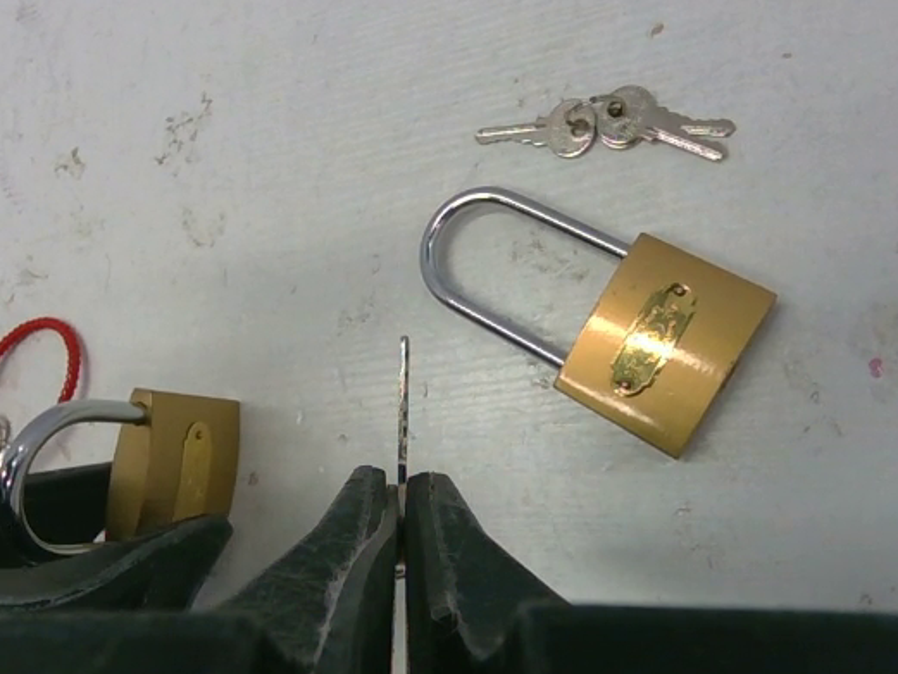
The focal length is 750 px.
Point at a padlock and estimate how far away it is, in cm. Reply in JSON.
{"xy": [647, 368], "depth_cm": 22.7}
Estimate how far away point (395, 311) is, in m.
0.282
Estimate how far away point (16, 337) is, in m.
0.362
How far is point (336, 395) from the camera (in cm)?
28.9
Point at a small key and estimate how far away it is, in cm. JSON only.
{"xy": [564, 130], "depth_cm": 25.9}
